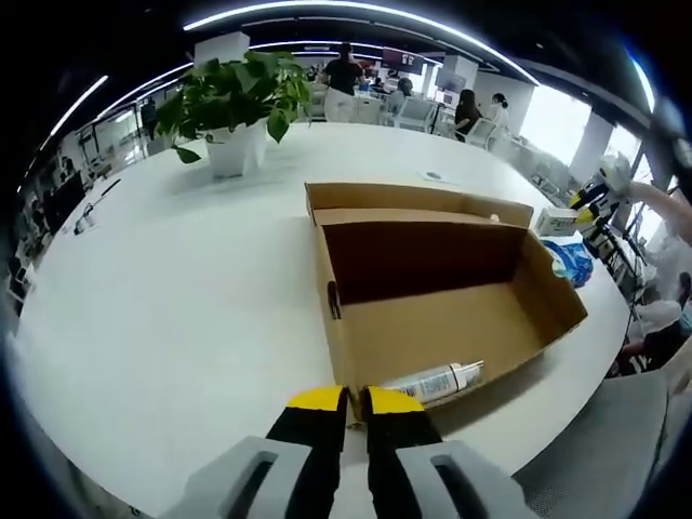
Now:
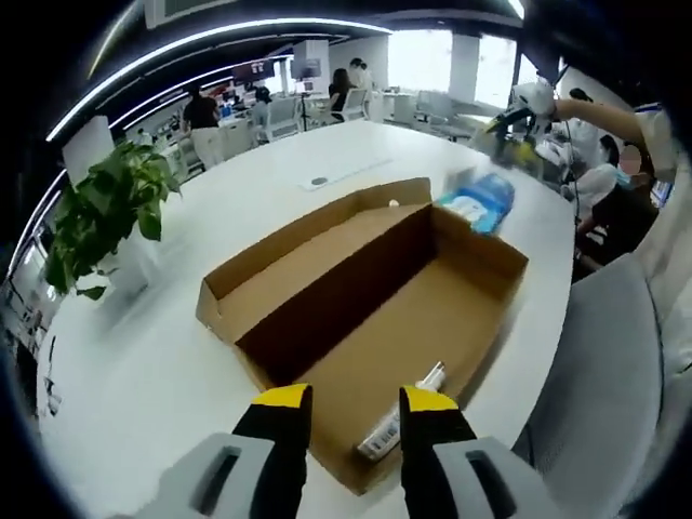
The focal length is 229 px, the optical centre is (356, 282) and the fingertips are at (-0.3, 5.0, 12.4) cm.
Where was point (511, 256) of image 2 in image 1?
[574, 305]
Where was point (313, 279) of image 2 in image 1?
[413, 220]
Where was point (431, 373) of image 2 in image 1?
[471, 365]
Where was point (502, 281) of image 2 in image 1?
[555, 326]
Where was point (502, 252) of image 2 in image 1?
[567, 298]
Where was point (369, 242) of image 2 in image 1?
[466, 224]
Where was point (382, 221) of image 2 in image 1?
[482, 220]
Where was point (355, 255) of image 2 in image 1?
[452, 225]
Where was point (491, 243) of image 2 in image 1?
[562, 286]
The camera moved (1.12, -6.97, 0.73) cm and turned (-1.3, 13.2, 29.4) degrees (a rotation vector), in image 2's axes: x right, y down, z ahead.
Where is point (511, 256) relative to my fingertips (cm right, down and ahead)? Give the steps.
Match in image 1: (574, 305)
Lens distortion: too large to triangulate
Depth by eye ≈ 23.5 cm
Right of the camera ≈ 19.3 cm
Down from the camera ≈ -3.2 cm
From the fingertips = (right, down, depth) − fingertips = (19.3, -3.2, 23.5) − (-0.3, 5.0, 12.4) = (19.6, -8.2, 11.1) cm
If I closed now, would that point be between the fingertips? no
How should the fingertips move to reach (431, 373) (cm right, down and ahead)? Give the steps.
Match in image 1: (471, 365)
Lens distortion: too large to triangulate
Depth by eye ≈ 21.1 cm
Right of the camera ≈ 7.7 cm
Down from the camera ≈ 9.3 cm
From the fingertips = (right, down, depth) − fingertips = (7.7, 9.3, 21.1) − (-0.3, 5.0, 12.4) = (8.0, 4.3, 8.7) cm
If I closed now, would that point be between the fingertips? no
